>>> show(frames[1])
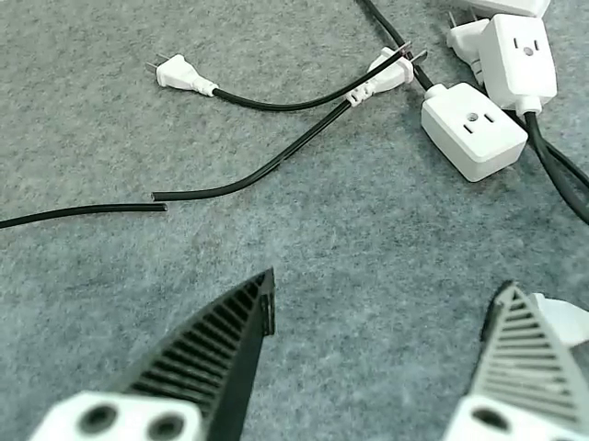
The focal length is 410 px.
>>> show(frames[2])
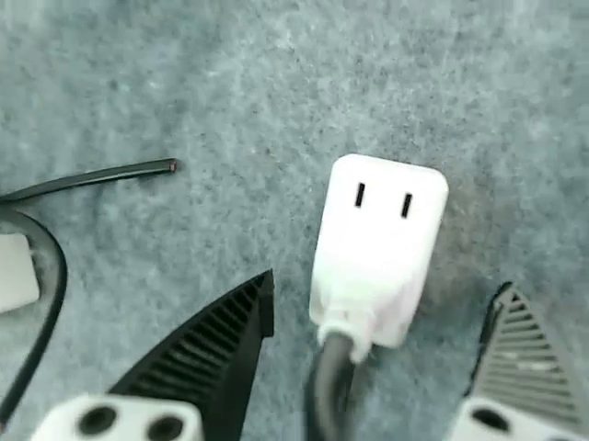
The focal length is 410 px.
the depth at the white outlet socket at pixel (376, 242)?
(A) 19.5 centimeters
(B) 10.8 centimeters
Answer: (B)
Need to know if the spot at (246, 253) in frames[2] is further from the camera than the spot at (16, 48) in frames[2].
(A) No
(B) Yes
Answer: (A)
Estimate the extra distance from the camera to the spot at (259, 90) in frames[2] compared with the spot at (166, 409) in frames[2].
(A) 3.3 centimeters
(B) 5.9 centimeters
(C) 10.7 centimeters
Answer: (B)
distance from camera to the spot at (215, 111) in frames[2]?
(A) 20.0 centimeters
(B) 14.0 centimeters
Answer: (B)
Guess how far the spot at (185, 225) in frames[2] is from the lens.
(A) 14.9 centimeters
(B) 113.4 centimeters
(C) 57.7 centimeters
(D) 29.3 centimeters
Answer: (A)
